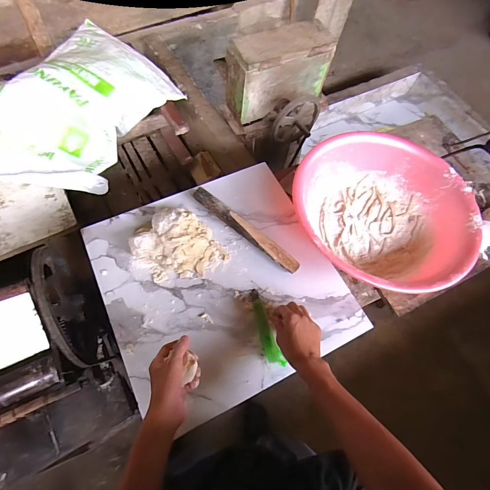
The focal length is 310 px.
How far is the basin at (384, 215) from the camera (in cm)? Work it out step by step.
Edges: (295, 212), (480, 212)
Physical span ≈ 44.1 cm
Span in pixels = 480 - 295 = 185 px
Distance from the camera = focal length * physical span / span in pixels = 310 * 44.1 / 185 = 73.9 cm
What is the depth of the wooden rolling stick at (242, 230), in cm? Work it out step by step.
Edges: (194, 190), (297, 269)
Physical span ≈ 30.3 cm
Span in pixels = sqrt((297 - 194)^2 + (269 - 190)^2) = 130 px
Distance from the camera = focal length * physical span / span in pixels = 310 * 30.3 / 130 = 72.3 cm
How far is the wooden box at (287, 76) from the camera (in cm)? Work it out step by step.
Edges: (225, 58), (333, 58)
Physical span ≈ 37.0 cm
Span in pixels = 333 - 225 = 108 px
Distance from the camera = focal length * physical span / span in pixels = 310 * 37.0 / 108 = 106.2 cm
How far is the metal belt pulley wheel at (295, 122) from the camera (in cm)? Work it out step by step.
Edges: (307, 94), (285, 143)
Physical span ≈ 18.8 cm
Span in pixels = sqrt((307 - 285)^2 + (143 - 94)^2) = 54 px
Distance from the camera = focal length * physical span / span in pixels = 310 * 18.8 / 54 = 107.9 cm
